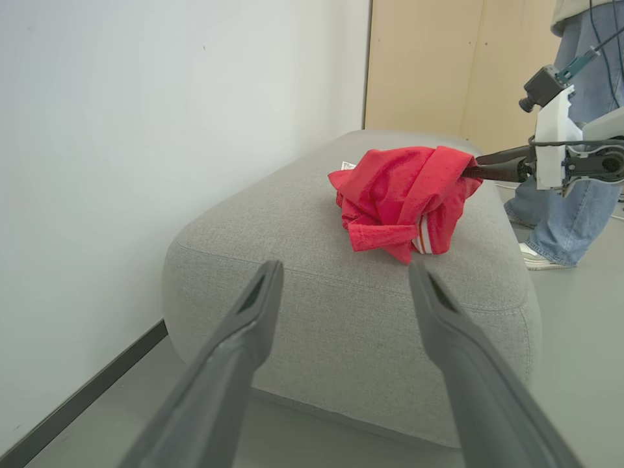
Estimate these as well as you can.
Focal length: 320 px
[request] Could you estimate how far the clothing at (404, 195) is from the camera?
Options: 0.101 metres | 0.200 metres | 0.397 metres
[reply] 0.397 metres
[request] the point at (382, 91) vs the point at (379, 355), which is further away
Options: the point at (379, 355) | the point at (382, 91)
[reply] the point at (382, 91)
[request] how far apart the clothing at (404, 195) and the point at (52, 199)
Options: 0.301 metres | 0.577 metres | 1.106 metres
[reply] 0.577 metres
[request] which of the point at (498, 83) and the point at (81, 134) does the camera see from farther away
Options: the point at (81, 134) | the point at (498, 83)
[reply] the point at (498, 83)
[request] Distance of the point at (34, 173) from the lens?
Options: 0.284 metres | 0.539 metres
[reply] 0.539 metres
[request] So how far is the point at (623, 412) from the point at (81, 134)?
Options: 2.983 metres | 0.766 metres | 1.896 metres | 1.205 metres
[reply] 1.205 metres
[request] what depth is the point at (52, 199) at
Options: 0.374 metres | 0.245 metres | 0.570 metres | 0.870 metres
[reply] 0.570 metres
